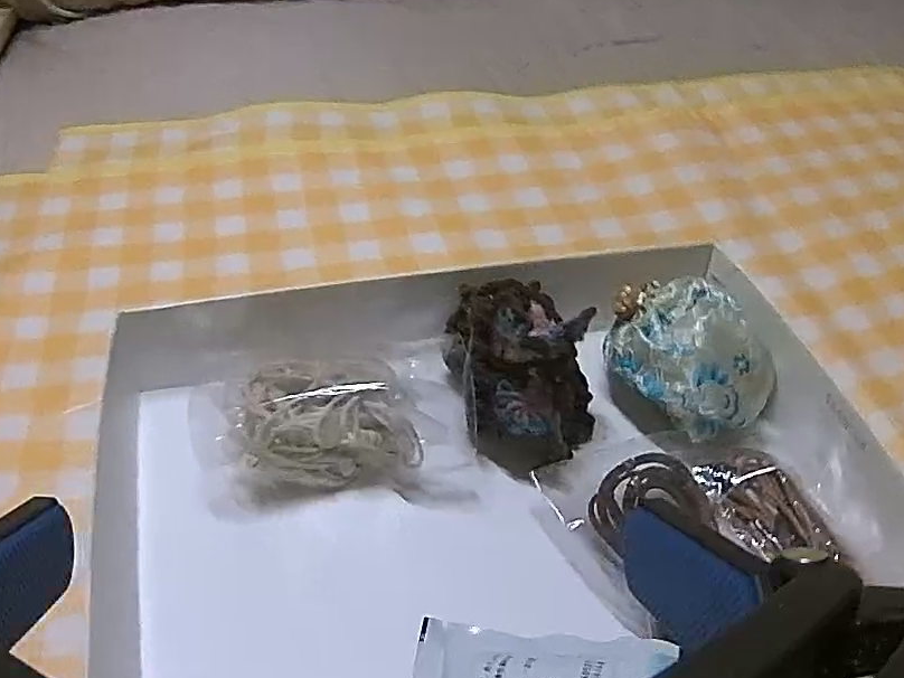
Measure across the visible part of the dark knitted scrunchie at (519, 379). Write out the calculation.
True size ≈ 8.6 cm
Edges: (517, 476), (519, 280)
Size in the image = √((519 − 517)² + (476 − 280)²) = 196 px
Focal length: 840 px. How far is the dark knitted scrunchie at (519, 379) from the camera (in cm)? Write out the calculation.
Distance = focal length × true size / size in the image = 840 × 8.6 / 196 = 36.9 cm
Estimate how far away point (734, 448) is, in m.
0.35
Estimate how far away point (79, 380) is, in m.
0.41
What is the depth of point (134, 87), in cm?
67.3
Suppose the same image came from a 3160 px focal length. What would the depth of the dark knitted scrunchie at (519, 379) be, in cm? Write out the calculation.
Distance = focal length × true size / size in the image = 3160 × 8.6 / 196 = 138.7 cm
